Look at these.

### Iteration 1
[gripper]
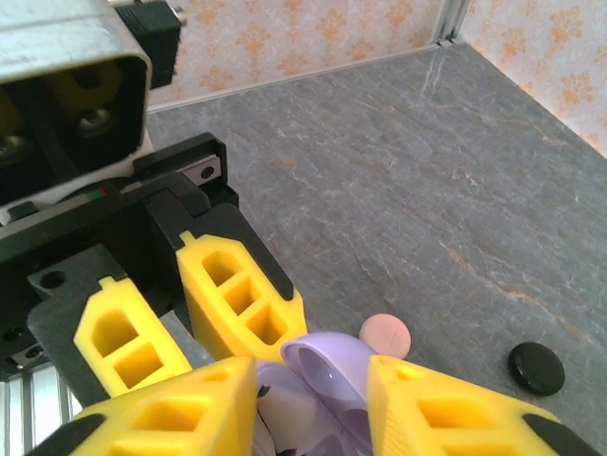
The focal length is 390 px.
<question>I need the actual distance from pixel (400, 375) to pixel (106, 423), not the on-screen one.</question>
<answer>about 5.5cm</answer>

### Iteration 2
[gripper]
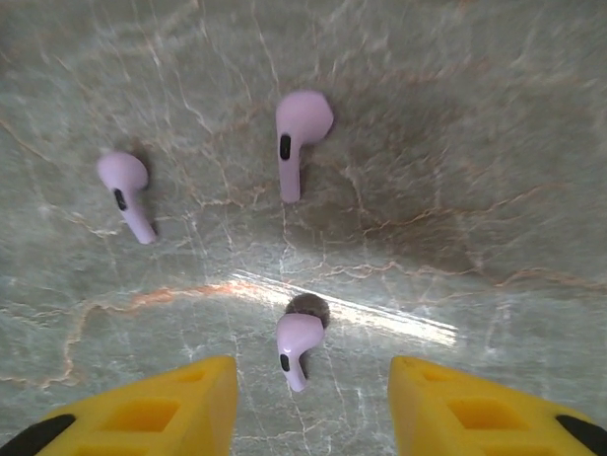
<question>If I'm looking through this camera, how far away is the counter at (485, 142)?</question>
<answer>about 10.8cm</answer>
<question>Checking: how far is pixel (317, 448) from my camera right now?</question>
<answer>about 15.1cm</answer>
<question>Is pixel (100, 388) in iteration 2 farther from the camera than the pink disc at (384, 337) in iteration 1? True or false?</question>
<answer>false</answer>
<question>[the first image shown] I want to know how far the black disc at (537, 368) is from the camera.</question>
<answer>about 35.2cm</answer>

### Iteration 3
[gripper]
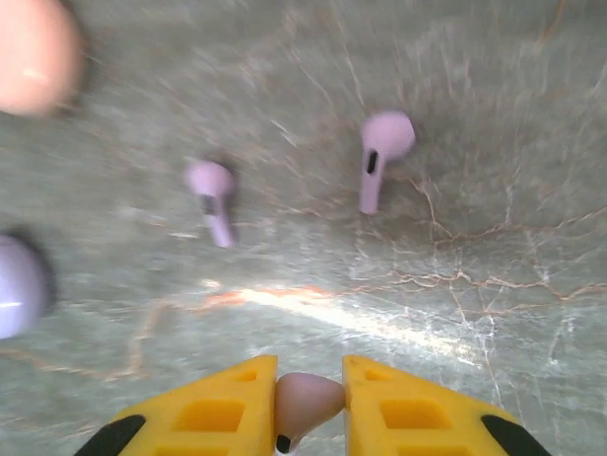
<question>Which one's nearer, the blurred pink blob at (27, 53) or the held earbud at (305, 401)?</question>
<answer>the held earbud</answer>
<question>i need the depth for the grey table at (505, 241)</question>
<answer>about 12.5cm</answer>

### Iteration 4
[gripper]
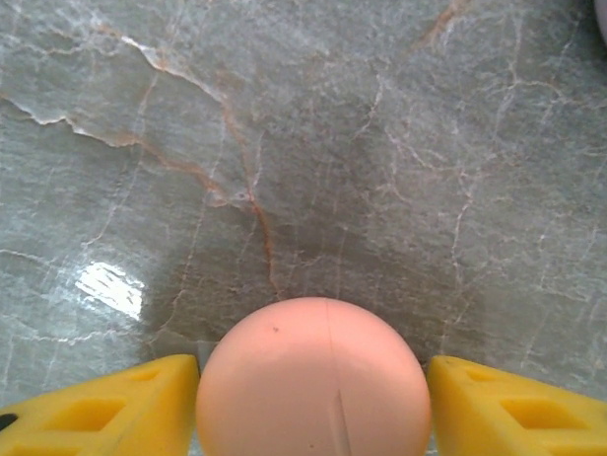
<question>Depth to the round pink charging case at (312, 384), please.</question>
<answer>about 7.2cm</answer>
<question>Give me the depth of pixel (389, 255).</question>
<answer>about 8.7cm</answer>

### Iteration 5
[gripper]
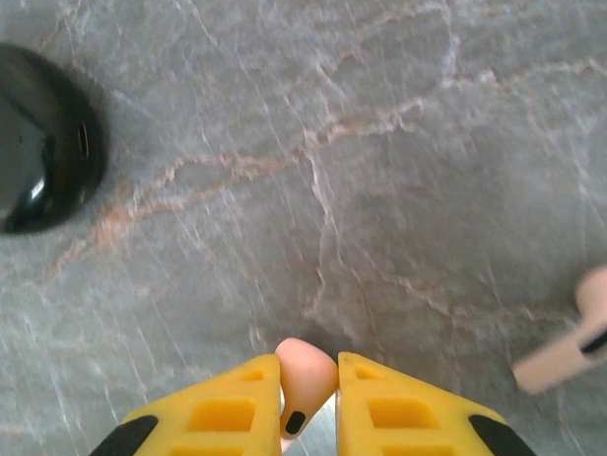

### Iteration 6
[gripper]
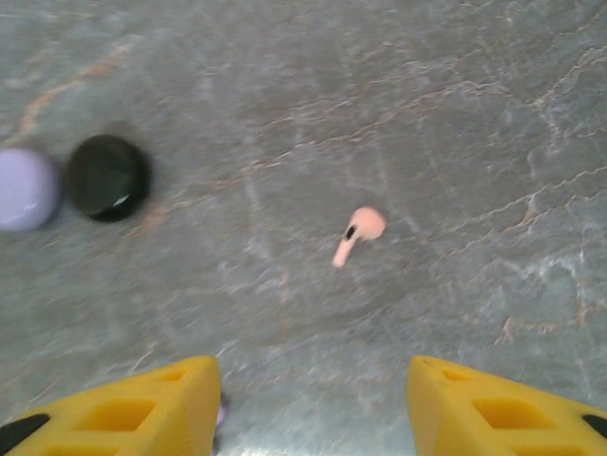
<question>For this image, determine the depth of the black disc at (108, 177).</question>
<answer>about 20.7cm</answer>
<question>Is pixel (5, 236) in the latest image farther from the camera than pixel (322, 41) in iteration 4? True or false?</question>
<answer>true</answer>
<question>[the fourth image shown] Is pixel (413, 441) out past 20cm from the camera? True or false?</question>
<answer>false</answer>
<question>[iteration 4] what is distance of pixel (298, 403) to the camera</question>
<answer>about 7.2cm</answer>
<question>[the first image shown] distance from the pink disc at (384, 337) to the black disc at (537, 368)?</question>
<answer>about 14.4cm</answer>
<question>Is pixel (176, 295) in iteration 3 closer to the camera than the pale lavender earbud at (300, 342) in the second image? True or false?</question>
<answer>false</answer>
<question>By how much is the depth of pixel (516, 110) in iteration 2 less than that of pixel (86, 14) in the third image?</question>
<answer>4.3cm</answer>
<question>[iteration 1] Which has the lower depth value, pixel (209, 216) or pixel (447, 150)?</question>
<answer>pixel (209, 216)</answer>
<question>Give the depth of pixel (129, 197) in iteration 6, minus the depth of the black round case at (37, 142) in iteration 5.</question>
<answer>11.8cm</answer>
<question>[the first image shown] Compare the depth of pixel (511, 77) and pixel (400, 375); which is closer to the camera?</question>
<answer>pixel (400, 375)</answer>
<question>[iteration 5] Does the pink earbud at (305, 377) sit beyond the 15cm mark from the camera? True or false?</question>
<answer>false</answer>
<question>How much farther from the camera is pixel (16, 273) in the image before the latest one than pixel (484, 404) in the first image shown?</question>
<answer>5.9cm</answer>
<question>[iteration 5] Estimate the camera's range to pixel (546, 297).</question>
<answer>about 7.9cm</answer>
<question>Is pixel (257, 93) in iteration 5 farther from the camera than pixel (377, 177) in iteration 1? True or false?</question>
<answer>false</answer>
